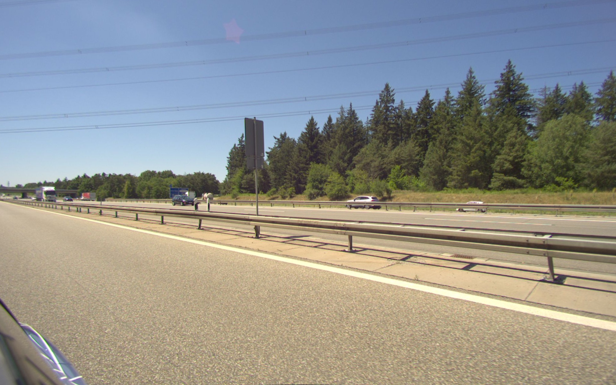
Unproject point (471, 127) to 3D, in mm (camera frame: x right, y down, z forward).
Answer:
(36769, -13500, 70033)

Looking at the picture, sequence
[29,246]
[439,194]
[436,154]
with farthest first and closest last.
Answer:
[436,154] → [439,194] → [29,246]

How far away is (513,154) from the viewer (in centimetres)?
6242

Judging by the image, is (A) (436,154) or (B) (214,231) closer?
(B) (214,231)

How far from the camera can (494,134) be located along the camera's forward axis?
6855 cm

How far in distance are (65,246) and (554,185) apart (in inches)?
2684

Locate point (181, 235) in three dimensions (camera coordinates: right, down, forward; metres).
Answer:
(-4.59, 1.59, 12.07)

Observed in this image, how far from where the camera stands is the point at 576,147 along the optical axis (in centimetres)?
5980

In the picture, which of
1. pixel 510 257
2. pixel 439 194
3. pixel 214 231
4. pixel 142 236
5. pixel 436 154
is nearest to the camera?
pixel 510 257

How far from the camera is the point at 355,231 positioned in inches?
303

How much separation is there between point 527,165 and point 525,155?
76.1 inches

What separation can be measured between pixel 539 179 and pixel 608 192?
500 inches

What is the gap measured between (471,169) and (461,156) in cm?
387

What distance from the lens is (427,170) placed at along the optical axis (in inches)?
3053

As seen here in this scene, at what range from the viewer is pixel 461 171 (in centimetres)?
6981

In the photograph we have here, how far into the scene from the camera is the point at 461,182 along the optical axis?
69.9 metres

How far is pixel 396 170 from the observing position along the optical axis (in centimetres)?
7842

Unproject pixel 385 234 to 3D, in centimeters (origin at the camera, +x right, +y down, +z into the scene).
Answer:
(181, 93, 708)

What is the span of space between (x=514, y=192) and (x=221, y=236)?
60.1 metres

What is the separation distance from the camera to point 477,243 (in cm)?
576

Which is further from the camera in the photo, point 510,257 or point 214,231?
point 214,231

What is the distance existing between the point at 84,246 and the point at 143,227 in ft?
18.3

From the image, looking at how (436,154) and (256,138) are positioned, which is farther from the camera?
(436,154)
